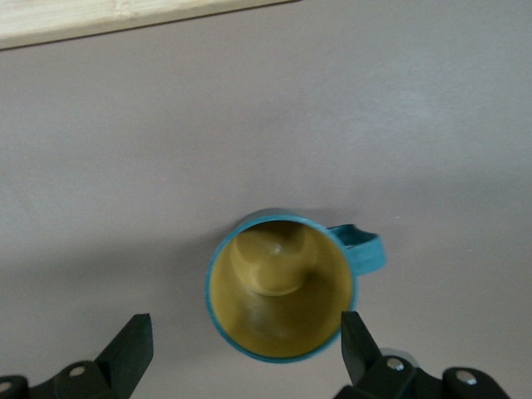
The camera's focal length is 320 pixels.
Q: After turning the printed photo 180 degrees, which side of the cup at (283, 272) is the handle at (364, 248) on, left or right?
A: left
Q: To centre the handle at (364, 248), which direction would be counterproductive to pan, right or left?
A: left
